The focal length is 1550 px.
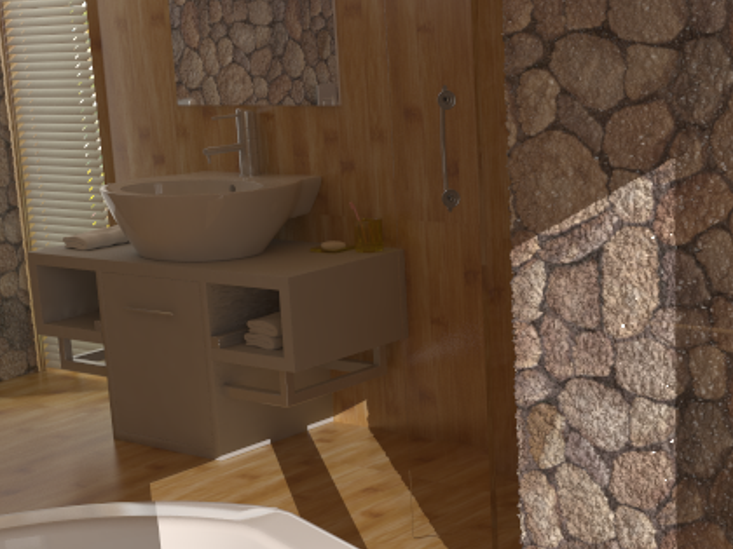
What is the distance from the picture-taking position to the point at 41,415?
5178 mm

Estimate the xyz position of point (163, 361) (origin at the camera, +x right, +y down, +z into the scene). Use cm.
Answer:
(-60, 26, 461)

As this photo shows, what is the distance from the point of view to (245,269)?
173 inches

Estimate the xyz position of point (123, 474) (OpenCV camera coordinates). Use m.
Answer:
(-0.70, 0.58, 4.45)

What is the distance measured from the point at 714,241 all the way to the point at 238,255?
2.26 meters

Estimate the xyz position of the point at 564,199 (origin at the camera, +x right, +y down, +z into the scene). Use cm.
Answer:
(34, -13, 268)

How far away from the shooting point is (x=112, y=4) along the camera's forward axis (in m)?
5.23

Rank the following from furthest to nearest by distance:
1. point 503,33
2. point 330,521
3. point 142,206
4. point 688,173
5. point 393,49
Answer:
point 142,206 → point 330,521 → point 393,49 → point 503,33 → point 688,173

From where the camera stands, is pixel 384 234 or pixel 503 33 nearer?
pixel 503 33

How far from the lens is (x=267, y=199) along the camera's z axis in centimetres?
451

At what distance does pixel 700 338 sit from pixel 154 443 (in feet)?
8.21

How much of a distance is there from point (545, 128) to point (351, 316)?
1.81 metres

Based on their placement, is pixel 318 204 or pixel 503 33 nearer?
pixel 503 33

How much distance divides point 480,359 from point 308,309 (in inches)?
30.7

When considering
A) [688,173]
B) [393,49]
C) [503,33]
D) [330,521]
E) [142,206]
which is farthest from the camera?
[142,206]

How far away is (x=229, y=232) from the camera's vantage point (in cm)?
450

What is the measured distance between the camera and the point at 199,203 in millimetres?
4440

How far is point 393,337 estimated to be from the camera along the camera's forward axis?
15.0 feet

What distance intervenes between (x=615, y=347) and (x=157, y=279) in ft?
7.12

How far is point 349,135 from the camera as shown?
4.65 m

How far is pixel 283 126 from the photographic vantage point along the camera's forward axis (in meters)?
4.82

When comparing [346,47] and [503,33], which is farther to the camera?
[346,47]

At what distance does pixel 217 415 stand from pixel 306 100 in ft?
3.26
